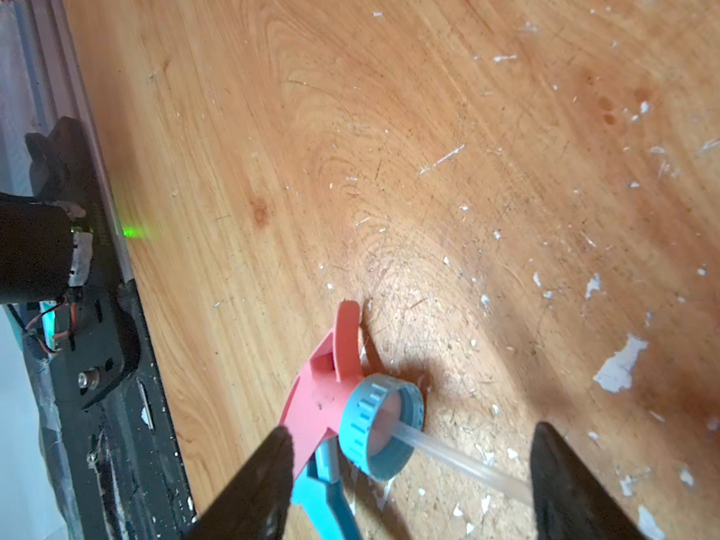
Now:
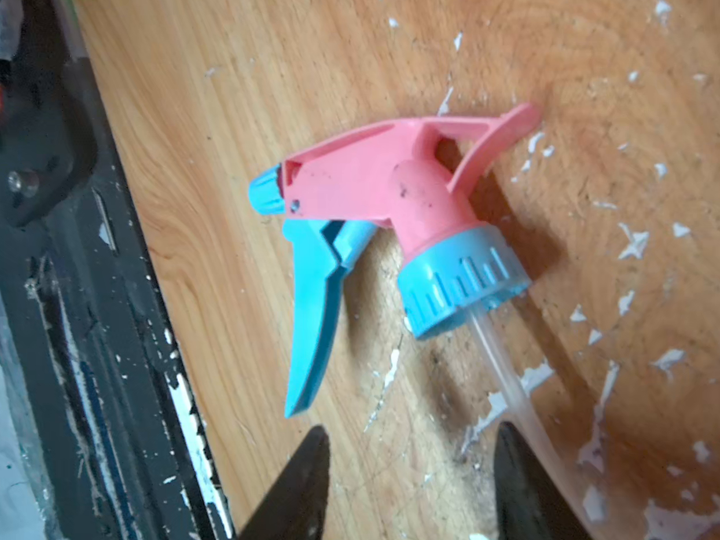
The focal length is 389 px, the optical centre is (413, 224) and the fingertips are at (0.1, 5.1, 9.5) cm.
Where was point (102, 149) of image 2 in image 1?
[144, 349]
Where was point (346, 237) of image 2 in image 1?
[321, 462]
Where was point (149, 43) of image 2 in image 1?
[176, 279]
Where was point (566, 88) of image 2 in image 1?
[435, 346]
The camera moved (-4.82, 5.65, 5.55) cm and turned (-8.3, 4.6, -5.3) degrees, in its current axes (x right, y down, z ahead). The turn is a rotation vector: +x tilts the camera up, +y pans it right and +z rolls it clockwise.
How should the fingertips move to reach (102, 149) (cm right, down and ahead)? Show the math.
Same point in image 1: (144, 349)
Lens distortion: small, but non-square pixels can throw off triangulation
Estimated depth ≈ 18.7 cm
Right of the camera ≈ -15.0 cm
Down from the camera ≈ -3.4 cm
Offset = (right, down, depth) - fingertips = (-15.0, -3.4, 18.7) - (0.1, 5.1, 9.5) = (-15.1, -8.5, 9.2) cm
Between the fingers? no
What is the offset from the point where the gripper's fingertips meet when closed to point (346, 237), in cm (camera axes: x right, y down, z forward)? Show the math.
Same point in image 1: (321, 462)
Lens distortion: small, but non-square pixels can throw off triangulation
Estimated depth ≈ 11.6 cm
Right of the camera = (x - centre x) × depth / focal length = (346 - 413) × 11.6 / 389 = -2.0 cm
Down from the camera = (y - centre y) × depth / focal length = (237 - 224) × 11.6 / 389 = 0.4 cm
Offset = (right, down, depth) - fingertips = (-2.0, 0.4, 11.6) - (0.1, 5.1, 9.5) = (-2.1, -4.7, 2.1) cm
Between the fingers? no
